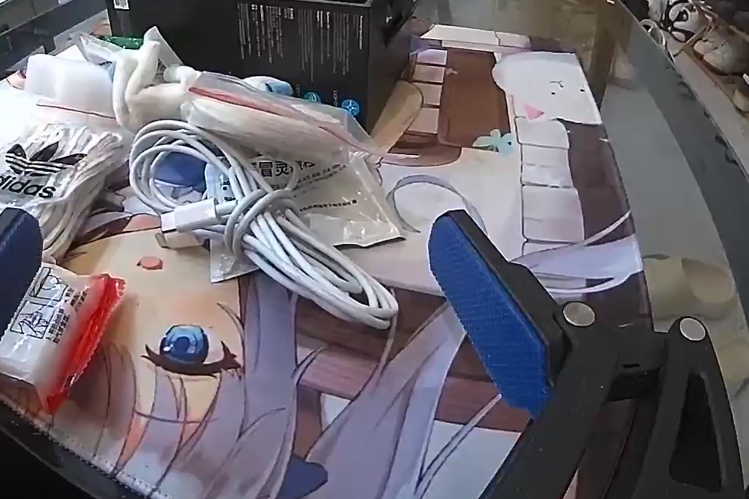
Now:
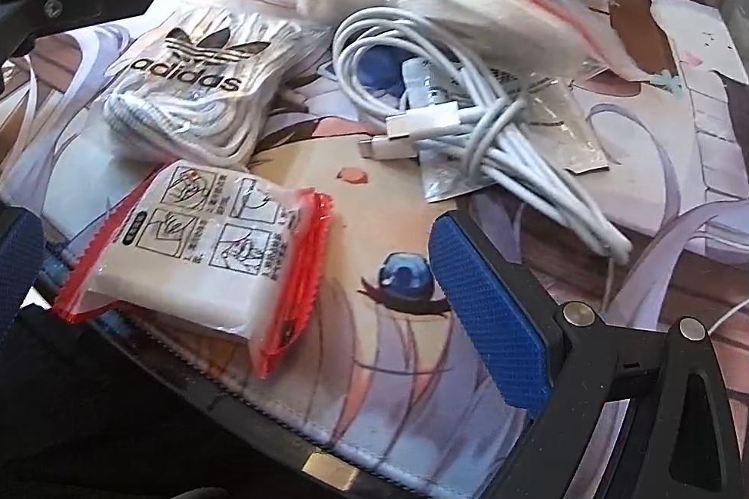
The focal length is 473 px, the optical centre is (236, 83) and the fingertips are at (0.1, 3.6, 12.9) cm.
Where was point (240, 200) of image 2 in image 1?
[38, 283]
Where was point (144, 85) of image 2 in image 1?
out of view
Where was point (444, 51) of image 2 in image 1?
[217, 154]
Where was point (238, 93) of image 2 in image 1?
[53, 199]
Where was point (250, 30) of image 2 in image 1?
[76, 142]
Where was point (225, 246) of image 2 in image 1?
[22, 317]
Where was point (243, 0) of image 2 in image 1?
[78, 114]
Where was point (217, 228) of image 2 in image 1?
[19, 303]
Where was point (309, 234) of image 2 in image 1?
[97, 310]
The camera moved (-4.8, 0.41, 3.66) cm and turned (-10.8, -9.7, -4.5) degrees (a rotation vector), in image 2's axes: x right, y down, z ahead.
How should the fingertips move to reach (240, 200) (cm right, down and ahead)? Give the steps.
In image 1: (38, 283)
Lens distortion: too large to triangulate
Depth ≈ 12.7 cm
Right of the camera = (x - centre x) × depth / focal length = (240 - 236) × 12.7 / 473 = 0.1 cm
Down from the camera = (y - centre y) × depth / focal length = (200 - 83) × 12.7 / 473 = 3.1 cm
From the fingertips = (right, down, depth) - fingertips = (0.1, 3.1, 12.7) - (0.1, 3.6, 12.9) = (0.0, -0.5, -0.2) cm
Is that point where the fingertips would close? yes
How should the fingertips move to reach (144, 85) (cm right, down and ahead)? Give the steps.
In image 1: out of view, so can't triangulate
Depth ≈ 17.1 cm
Right of the camera = (x - centre x) × depth / focal length = (144 - 236) × 17.1 / 473 = -3.3 cm
Down from the camera = (y - centre y) × depth / focal length = (85 - 83) × 17.1 / 473 = 0.1 cm
From the fingertips = (right, down, depth) - fingertips = (-3.3, 0.1, 17.1) - (0.1, 3.6, 12.9) = (-3.4, -3.5, 4.2) cm
Is that point where the fingertips would close? no
